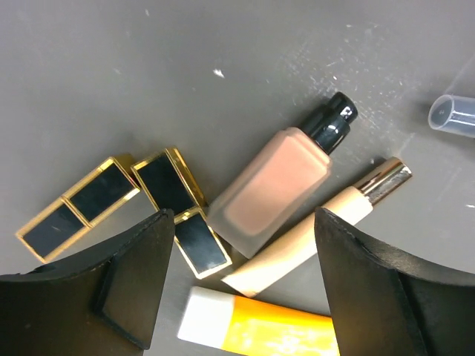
If I poke the right side of the black cap at (327, 125), as seen in the image, does it move closer to the white cap at (208, 313)? -> yes
Would the black cap at (327, 125) be left of centre in a horizontally flipped copy of this image? -> yes
